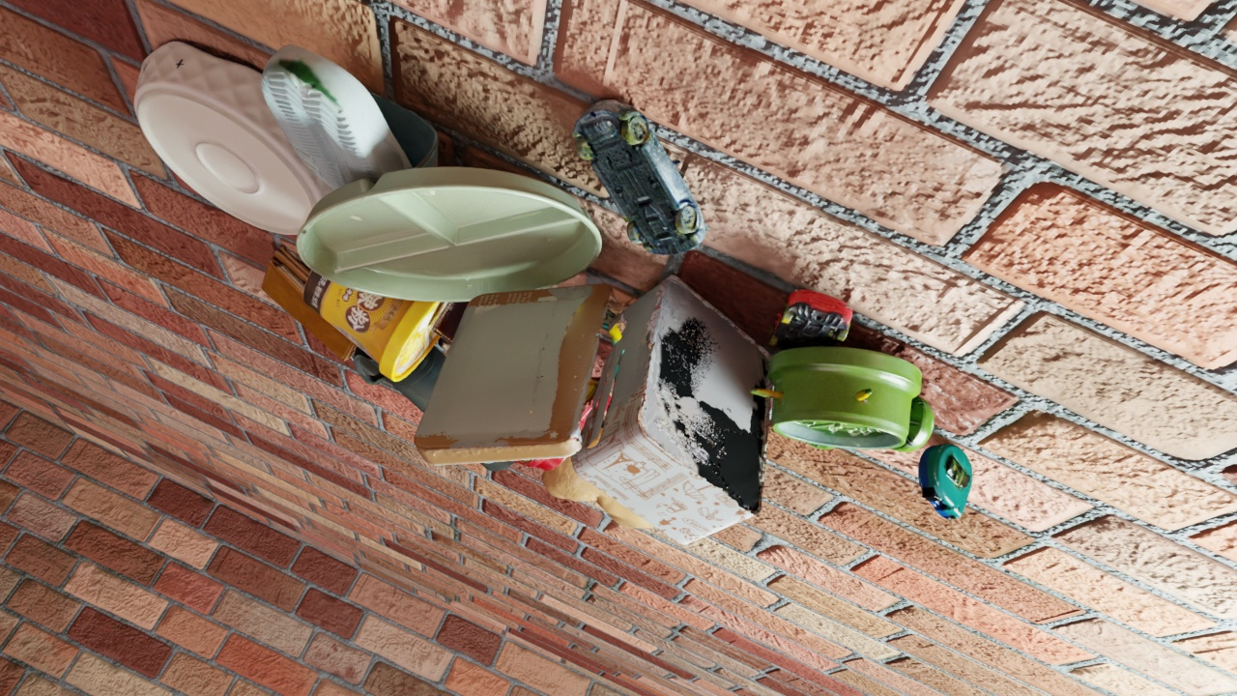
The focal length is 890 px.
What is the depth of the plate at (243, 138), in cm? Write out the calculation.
Edges: (143, 62), (324, 195)
True span ≈ 20.0 cm
Apparent span = √((324 - 143)² + (195 - 62)²) = 225 px
Distance = focal length × true span / apparent span = 890 × 20.0 / 225 = 79.1 cm
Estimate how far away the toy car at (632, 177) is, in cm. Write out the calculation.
Edges: (594, 104), (683, 253)
True span ≈ 11.9 cm
Apparent span = √((683 - 594)² + (253 - 104)²) = 174 px
Distance = focal length × true span / apparent span = 890 × 11.9 / 174 = 60.9 cm
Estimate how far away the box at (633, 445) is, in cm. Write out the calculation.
Edges: (417, 427), (769, 427)
True span ≈ 27.6 cm
Apparent span = 769 - 417 = 352 px
Distance = focal length × true span / apparent span = 890 × 27.6 / 352 = 69.8 cm
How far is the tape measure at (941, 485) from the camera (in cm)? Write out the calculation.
Edges: (945, 444), (945, 518)
True span ≈ 6.3 cm
Apparent span = 518 - 444 = 74 px
Distance = focal length × true span / apparent span = 890 × 6.3 / 74 = 75.8 cm
